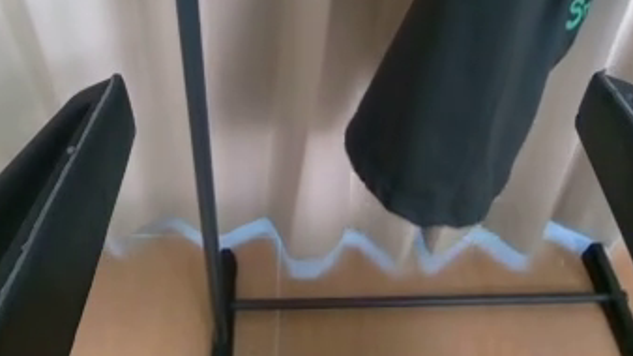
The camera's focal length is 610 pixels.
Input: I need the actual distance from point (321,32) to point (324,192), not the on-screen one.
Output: 37.1 centimetres.
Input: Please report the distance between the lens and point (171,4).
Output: 88.0 centimetres.
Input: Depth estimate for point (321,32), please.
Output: 85.7 centimetres.
